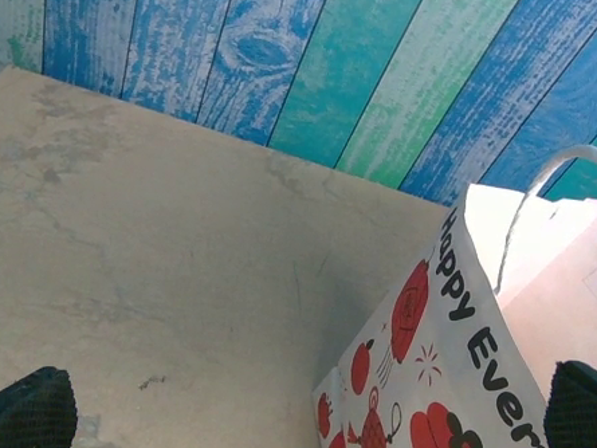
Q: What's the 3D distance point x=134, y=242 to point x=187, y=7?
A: My estimate is 26.3 cm.
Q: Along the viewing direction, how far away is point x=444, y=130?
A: That's 65.5 cm.
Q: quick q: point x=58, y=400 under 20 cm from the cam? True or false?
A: true
